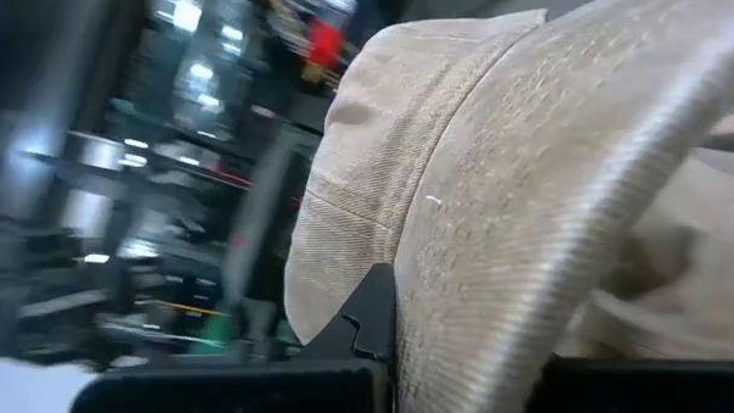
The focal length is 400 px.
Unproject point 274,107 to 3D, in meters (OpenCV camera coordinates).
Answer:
(-0.782, -0.836, 3.342)

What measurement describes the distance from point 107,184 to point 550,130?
116.7 centimetres

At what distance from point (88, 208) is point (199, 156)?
0.897 metres

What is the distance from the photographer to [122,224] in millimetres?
3109

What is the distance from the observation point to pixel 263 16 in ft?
10.612

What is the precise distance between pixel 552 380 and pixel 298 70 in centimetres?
356.3

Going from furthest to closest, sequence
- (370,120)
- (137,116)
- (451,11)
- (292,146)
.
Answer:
1. (137,116)
2. (451,11)
3. (292,146)
4. (370,120)

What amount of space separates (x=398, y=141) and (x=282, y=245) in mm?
921

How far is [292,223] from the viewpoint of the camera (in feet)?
3.316

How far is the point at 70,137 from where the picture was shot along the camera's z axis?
9.583ft

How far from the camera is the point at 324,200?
131mm

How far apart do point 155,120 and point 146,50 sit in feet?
1.724

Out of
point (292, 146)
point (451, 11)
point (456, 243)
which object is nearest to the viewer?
point (456, 243)

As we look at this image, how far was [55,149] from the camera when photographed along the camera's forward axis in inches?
110.82

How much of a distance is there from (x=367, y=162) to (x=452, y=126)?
0.030 metres

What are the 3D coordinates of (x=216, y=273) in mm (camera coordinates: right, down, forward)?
(-1286, 573, 3336)

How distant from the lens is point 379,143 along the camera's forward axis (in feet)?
0.404

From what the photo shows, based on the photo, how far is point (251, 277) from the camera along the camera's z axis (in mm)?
984

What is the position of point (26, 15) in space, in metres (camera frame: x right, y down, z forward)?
(-2.356, -1.321, 2.689)

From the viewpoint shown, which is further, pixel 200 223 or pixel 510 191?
pixel 200 223

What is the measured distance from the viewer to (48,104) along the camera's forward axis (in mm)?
2770

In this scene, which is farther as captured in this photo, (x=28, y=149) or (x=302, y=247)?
(x=28, y=149)

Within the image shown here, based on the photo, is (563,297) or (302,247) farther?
(302,247)
